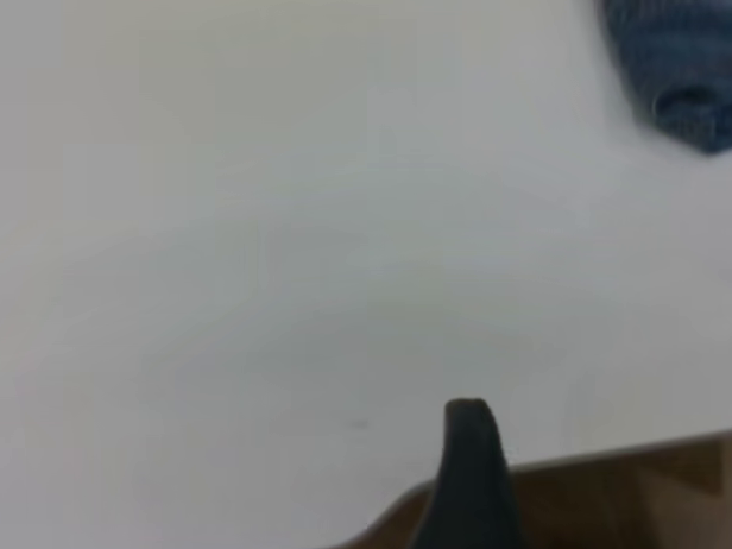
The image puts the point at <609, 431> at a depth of 39.8 centimetres.
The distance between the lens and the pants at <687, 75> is 46.3 centimetres.
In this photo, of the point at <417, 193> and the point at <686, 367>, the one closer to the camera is the point at <686, 367>.
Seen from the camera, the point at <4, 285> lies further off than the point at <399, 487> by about 7.8 centimetres.
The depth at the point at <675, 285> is 44.5 centimetres.
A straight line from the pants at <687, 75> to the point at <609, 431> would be 23.3 centimetres long.
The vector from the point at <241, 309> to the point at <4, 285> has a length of 15.3 centimetres.
